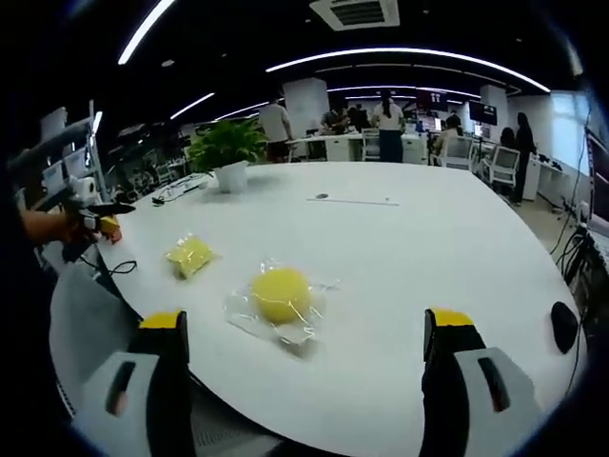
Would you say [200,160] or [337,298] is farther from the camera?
[200,160]

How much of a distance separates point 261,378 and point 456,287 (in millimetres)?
305

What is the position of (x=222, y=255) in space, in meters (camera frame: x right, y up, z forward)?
(-0.186, -0.068, 0.413)

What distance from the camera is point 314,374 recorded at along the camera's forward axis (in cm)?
17.6

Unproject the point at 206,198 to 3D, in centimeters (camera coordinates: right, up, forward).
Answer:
(-46.4, 12.4, 85.2)

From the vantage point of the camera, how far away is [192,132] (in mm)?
5194

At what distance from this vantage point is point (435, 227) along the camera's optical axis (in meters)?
0.40

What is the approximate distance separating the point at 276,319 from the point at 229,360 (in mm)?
87

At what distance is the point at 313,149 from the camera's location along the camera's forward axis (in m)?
3.79

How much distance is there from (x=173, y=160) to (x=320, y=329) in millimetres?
6641

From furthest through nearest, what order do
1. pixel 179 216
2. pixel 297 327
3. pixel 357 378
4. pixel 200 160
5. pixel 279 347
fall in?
pixel 200 160
pixel 179 216
pixel 297 327
pixel 279 347
pixel 357 378

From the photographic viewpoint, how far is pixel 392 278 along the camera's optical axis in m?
0.29

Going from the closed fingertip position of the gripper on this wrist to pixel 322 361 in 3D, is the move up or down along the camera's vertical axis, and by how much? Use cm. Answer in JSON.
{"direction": "down", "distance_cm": 10.1}

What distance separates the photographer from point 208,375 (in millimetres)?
172

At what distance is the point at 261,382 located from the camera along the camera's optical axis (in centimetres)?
17.0

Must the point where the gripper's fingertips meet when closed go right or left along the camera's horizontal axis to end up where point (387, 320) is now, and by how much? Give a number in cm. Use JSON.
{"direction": "right", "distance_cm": 9.5}

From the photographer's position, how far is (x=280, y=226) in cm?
50.2

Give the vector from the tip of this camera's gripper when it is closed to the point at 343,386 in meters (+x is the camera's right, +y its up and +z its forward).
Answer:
(0.028, -0.115, 0.030)

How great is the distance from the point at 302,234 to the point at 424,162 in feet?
10.37

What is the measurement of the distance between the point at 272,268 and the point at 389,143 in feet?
8.84

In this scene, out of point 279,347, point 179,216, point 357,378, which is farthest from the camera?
point 179,216

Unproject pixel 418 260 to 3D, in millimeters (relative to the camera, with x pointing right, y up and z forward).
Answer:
(200, -63, 315)

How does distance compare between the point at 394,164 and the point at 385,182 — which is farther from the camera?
the point at 394,164

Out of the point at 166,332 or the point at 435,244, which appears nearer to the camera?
the point at 166,332

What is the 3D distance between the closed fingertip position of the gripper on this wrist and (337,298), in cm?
16.0

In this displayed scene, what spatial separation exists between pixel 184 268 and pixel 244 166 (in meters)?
0.59

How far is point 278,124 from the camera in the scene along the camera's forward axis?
2.94 meters
